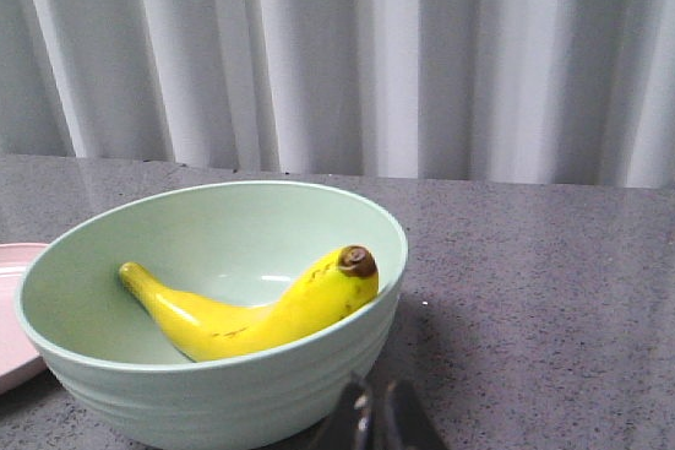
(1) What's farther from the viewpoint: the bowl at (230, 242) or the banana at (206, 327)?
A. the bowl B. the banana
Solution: A
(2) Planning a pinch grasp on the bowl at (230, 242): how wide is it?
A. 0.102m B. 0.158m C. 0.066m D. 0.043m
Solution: B
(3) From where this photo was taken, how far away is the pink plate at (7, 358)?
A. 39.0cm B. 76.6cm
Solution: A
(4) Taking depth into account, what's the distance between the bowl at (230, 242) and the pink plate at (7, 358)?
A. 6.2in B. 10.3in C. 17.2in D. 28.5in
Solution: A
